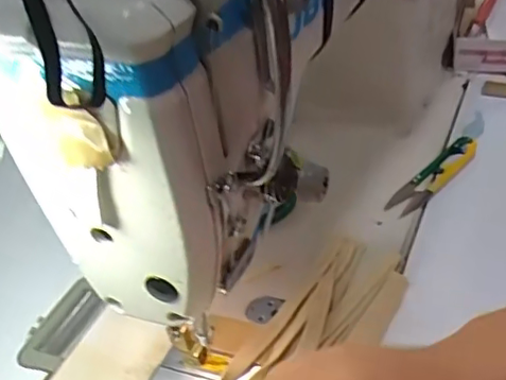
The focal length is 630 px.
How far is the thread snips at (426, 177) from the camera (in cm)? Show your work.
Opposite edges: (386, 210), (470, 137)
Physical span ≈ 8.6 cm
Span in pixels = √((470 − 386)² + (210 − 137)²) = 111 px
Distance = focal length × physical span ÷ span in pixels = 630 × 8.6 ÷ 111 = 48.8 cm
